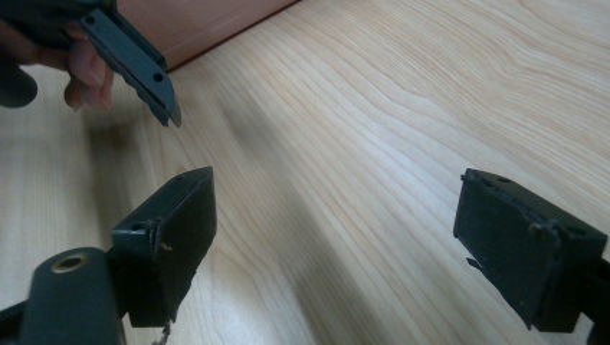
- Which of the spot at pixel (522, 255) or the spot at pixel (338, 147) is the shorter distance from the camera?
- The spot at pixel (522, 255)
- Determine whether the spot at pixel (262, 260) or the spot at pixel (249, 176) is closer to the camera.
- The spot at pixel (262, 260)
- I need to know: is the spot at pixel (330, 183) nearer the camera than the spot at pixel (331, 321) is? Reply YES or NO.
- NO
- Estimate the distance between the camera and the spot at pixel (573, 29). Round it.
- About 16 centimeters
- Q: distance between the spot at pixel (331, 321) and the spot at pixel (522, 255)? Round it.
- About 7 centimeters
